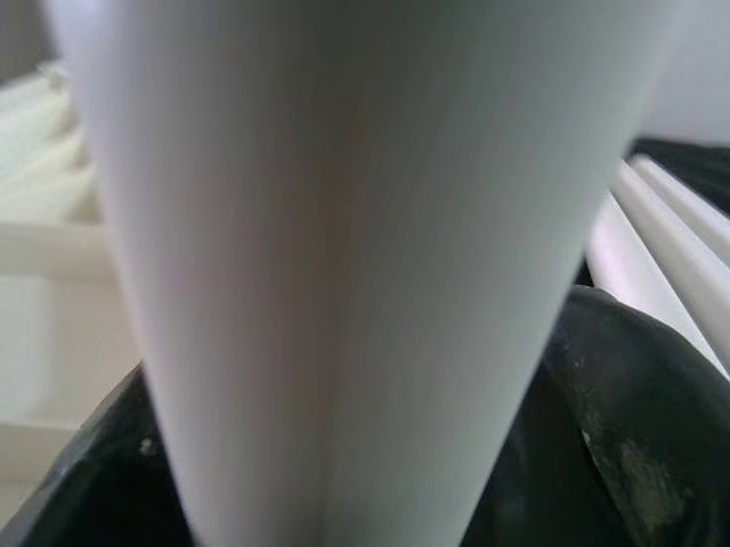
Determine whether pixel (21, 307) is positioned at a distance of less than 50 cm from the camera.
yep

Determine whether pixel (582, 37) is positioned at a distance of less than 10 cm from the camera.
yep

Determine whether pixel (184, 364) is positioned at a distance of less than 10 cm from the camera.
yep

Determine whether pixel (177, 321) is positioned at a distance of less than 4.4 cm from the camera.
nope

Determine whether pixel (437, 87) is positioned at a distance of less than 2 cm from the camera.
nope

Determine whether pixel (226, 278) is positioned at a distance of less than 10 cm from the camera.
yep

